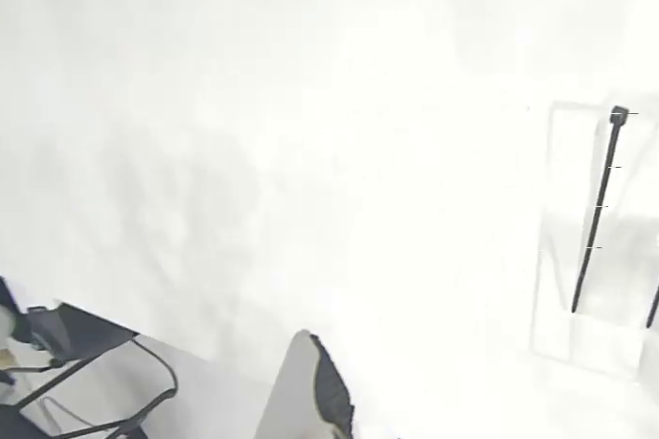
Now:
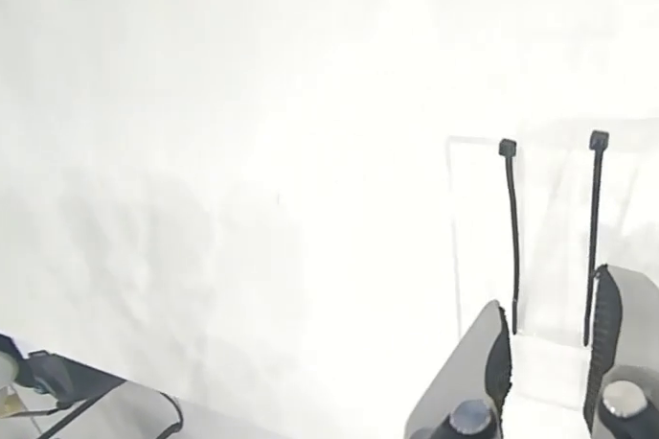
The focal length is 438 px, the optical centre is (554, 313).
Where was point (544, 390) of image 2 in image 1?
[597, 370]
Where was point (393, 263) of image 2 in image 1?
[452, 232]
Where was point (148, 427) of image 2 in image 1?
[142, 391]
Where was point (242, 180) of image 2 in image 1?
[299, 139]
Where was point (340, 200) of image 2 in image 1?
[403, 165]
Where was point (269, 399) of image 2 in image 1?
hidden
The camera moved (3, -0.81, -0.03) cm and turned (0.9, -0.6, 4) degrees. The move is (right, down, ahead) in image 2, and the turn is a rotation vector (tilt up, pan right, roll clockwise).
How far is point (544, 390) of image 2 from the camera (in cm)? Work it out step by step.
Match in image 1: (597, 370)
Lens distortion: small
Without the rotation = (597, 370) rotated by (-0.9, 0.6, -4) degrees = (606, 374)
Disparity in x = 606 - 544 = 62 px
Pixels from centre = 606 - 554 = 52 px
Depth = (focal length * move right - pixels from centre * move ahead) / disparity = (438 * 3 - 52 * (-0.03)) / 62 = (1314 - (-1.56)) / 62 = 1315.56 / 62 = 21.2 cm
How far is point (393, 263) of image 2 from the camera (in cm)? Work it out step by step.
Match in image 1: (452, 232)
Lens distortion: small
Without the rotation = (452, 232) rotated by (-0.9, 0.6, -4) degrees = (452, 246)
Disparity in x = 452 - 393 = 59 px
Pixels from centre = 452 - 554 = -102 px
Depth = (focal length * move right - pixels from centre * move ahead) / disparity = (438 * 3 - (-102) * (-0.03)) / 59 = (1314 - 3.06) / 59 = 1310.94 / 59 = 22.2 cm
